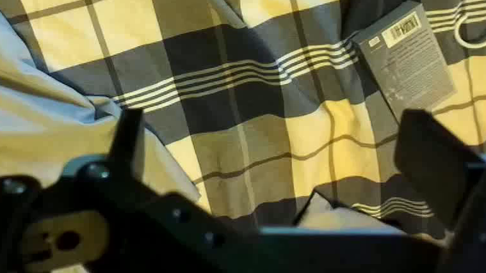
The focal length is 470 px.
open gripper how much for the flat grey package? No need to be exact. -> about 11 cm
